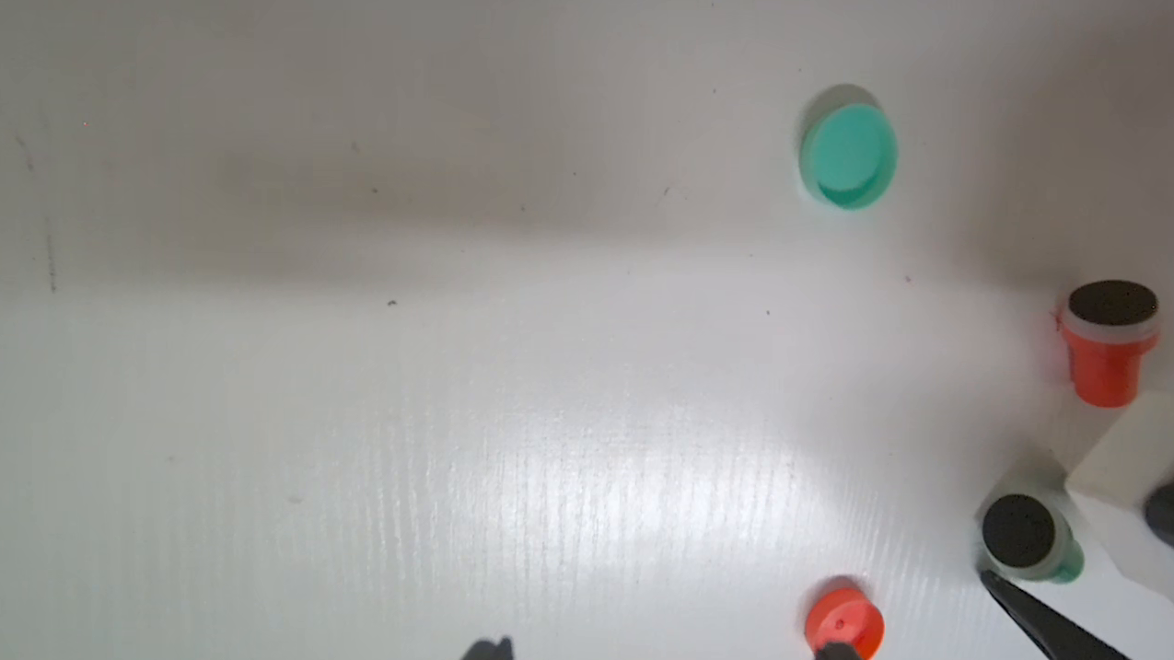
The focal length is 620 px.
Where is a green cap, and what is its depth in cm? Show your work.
Location: (847, 144)
Opposite edges: (800, 156), (897, 156)
Size in the image = 897 - 800 = 97 px
True size ≈ 2.8 cm
Depth = focal length × true size / size in the image = 620 × 2.8 / 97 = 17.9 cm
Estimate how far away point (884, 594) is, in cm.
21.7
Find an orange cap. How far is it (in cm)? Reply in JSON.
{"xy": [842, 619], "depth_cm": 21.2}
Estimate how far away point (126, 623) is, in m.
0.16
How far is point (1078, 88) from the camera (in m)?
0.19
